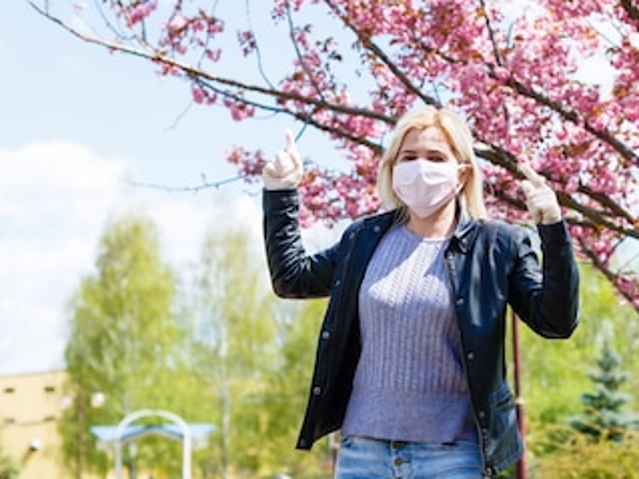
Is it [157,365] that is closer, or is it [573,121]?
[573,121]

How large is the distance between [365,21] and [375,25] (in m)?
0.07

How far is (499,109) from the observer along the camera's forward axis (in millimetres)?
8322

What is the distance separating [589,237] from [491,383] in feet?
18.5

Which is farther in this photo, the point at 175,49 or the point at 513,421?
the point at 175,49

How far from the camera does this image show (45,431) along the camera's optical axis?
213 feet

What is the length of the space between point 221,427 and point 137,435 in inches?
350

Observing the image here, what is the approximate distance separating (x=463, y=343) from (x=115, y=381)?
151 feet

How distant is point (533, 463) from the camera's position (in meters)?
23.5

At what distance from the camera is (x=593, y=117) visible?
796cm

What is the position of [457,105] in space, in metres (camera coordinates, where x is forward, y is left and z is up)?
(8.34, -0.87, 0.84)

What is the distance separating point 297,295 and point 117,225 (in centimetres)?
4608

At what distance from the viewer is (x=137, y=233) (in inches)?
1923

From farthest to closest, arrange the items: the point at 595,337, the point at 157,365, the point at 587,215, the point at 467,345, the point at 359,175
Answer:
the point at 157,365 → the point at 595,337 → the point at 359,175 → the point at 587,215 → the point at 467,345

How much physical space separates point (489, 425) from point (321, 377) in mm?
427

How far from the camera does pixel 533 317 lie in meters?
3.15

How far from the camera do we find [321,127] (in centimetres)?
830

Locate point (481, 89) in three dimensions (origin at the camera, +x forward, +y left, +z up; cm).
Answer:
(815, -100, 93)

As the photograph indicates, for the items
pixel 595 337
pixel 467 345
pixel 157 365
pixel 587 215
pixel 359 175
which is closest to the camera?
pixel 467 345

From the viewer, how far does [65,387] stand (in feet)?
164

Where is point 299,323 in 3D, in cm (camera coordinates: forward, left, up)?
(4493, 66, -280)

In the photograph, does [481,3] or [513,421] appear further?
[481,3]

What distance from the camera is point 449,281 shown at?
10.4 ft
